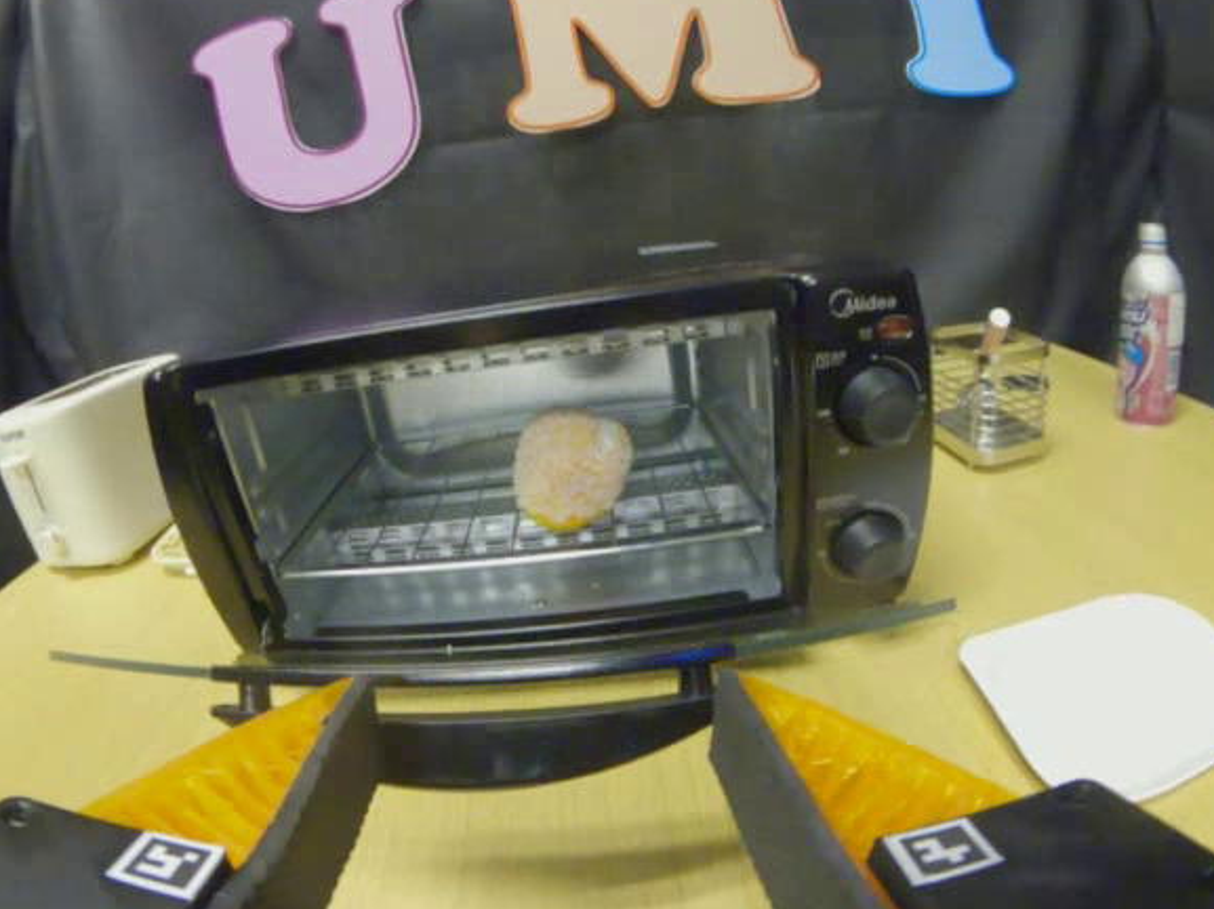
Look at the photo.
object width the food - 0.055 m
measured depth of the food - 0.321 m
